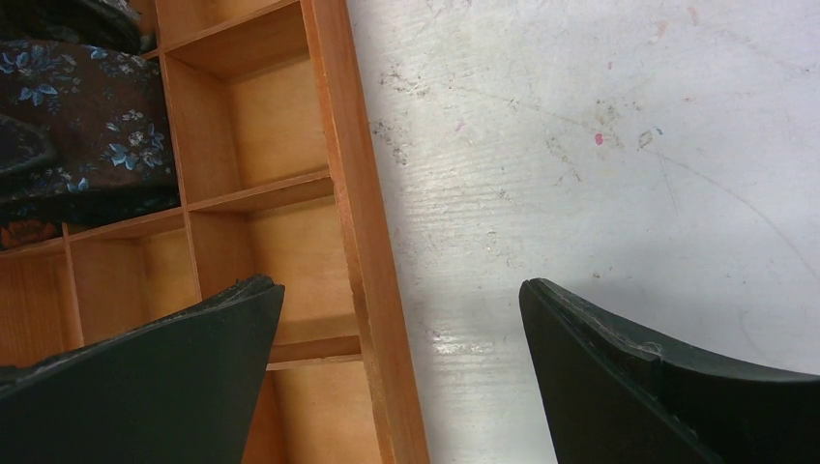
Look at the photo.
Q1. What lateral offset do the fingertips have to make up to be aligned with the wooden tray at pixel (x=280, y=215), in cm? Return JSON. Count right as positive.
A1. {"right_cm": -7.0}

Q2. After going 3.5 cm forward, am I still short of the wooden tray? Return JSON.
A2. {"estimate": true}

